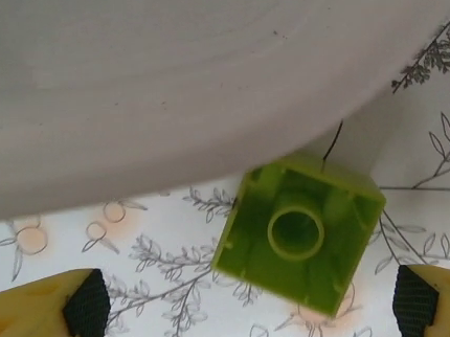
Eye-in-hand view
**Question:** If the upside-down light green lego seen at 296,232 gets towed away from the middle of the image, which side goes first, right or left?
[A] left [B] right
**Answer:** B

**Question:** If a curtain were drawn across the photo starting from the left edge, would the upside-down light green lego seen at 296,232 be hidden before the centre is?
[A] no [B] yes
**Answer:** A

